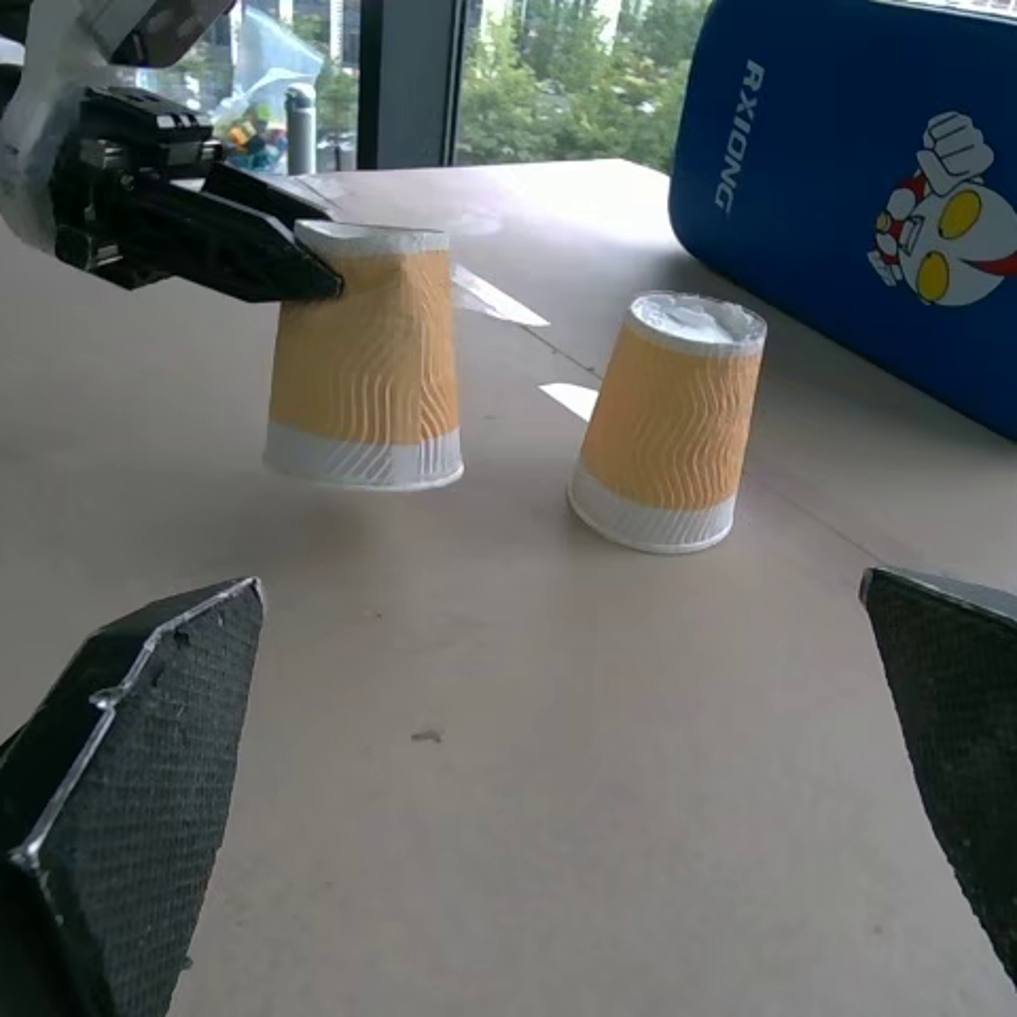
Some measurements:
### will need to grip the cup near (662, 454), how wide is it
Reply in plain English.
The width across the cup near (662, 454) works out to 59 millimeters.

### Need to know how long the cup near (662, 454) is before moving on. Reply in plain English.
A ruler laid along the cup near (662, 454) would read about 100 millimeters.

